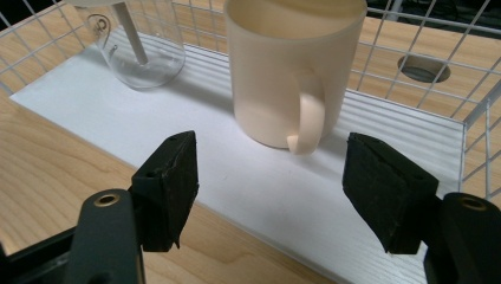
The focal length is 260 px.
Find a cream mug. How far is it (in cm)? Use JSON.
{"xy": [275, 89], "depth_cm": 14.8}
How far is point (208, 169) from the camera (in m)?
0.188
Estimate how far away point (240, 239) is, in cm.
17.3
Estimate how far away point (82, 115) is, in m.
0.234
